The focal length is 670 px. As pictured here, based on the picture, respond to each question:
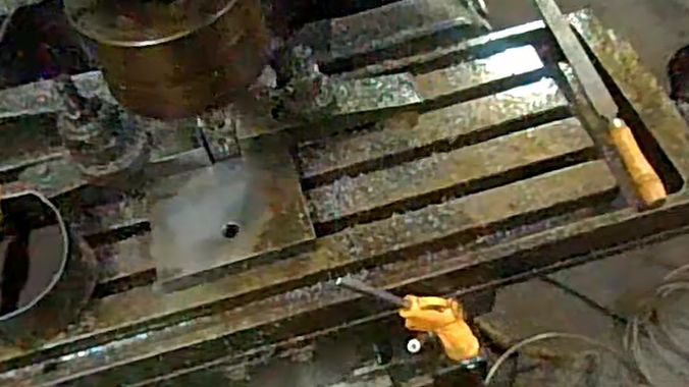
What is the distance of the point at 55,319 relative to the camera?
1.725 ft

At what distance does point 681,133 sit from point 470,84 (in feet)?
0.616

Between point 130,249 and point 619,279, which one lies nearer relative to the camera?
point 130,249

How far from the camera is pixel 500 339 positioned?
130.3 cm

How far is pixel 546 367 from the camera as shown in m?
1.214

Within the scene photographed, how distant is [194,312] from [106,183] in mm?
134

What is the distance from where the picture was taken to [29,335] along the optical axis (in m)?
0.523

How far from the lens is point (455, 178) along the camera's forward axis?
572 mm

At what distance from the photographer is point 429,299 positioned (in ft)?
1.715

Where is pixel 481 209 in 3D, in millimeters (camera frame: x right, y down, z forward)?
(114, 13, 555)

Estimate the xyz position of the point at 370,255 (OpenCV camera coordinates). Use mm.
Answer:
(21, 50, 540)

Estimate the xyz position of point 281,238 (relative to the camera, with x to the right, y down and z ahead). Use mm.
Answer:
(-50, 36, 537)

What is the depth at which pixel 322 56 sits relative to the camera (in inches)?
25.73

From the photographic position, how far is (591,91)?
616 millimetres

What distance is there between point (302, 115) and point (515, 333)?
2.867 feet

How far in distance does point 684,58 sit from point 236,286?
0.497 metres

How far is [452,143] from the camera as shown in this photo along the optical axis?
60.5 centimetres

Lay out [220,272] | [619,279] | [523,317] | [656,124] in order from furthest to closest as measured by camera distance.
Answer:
[619,279] > [523,317] > [656,124] > [220,272]

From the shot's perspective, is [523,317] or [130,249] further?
[523,317]

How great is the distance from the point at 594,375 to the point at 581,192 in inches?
29.76

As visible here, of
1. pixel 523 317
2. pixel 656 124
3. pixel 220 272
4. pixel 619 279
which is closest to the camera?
pixel 220 272

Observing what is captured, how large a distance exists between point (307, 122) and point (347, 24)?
0.444 ft
